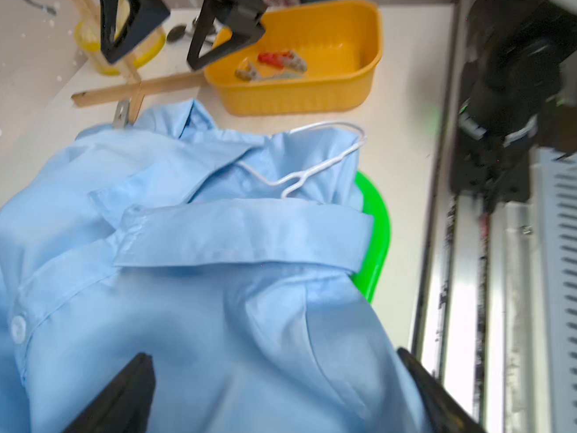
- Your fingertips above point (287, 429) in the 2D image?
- Yes.
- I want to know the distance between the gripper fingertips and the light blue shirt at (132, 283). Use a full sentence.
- The light blue shirt at (132, 283) sits 10.2 cm from the gripper's fingertips.
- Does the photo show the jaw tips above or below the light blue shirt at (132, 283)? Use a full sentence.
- The jaw tips appear below the light blue shirt at (132, 283) in the photo.
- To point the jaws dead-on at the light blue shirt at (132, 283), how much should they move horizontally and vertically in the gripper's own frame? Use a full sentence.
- It's 7.4 cm left and 2.8 cm down in the gripper's frame.
